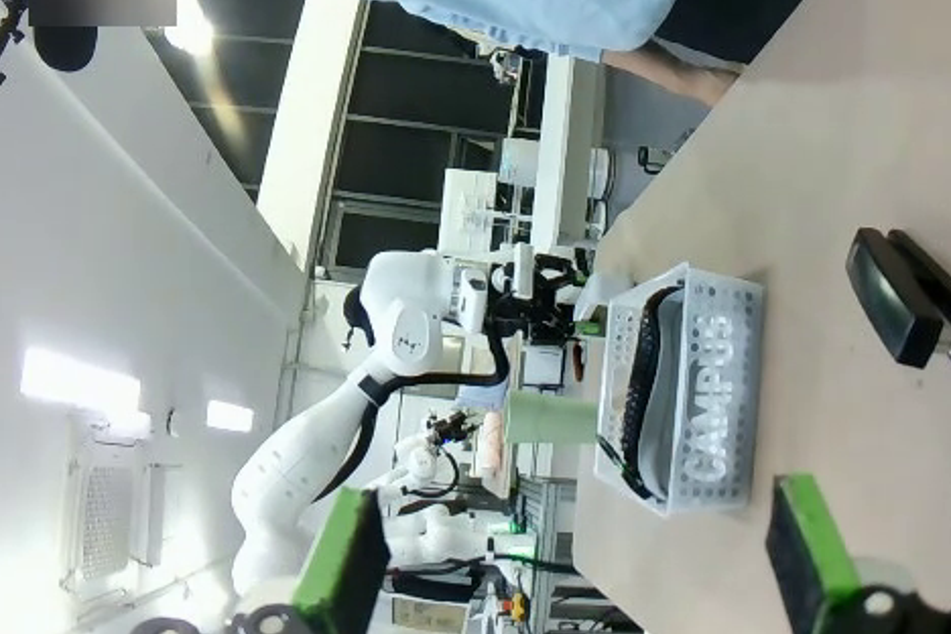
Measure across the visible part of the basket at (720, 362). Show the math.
True size ≈ 20.5 cm
Edges: (669, 515), (691, 266)
Size in the image = √((691 - 669)² + (515 - 266)²) = 250 px
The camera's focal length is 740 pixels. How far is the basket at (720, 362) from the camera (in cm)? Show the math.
Distance = focal length × true size / size in the image = 740 × 20.5 / 250 = 60.7 cm
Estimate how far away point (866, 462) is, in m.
0.421
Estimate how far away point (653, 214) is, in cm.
100.4
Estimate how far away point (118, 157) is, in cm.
276.7
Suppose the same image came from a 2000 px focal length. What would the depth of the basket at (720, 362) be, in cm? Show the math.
Distance = focal length × true size / size in the image = 2000 × 20.5 / 250 = 164.0 cm
